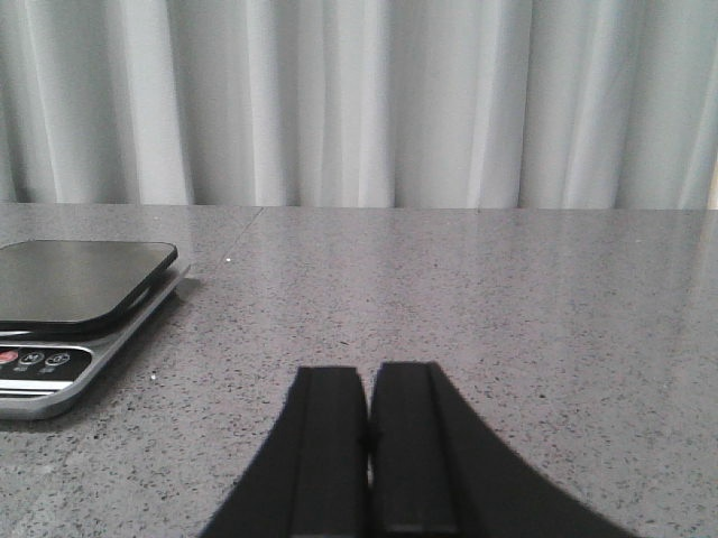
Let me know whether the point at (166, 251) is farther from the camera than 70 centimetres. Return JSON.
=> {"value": false}
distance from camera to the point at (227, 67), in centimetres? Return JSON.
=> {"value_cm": 70.8}
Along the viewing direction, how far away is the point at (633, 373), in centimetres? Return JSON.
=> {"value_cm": 34.5}
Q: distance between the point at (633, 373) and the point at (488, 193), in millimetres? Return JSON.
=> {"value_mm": 412}
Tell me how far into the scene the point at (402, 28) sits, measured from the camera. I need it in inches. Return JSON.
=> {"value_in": 26.4}
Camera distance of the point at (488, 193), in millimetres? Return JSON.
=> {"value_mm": 727}
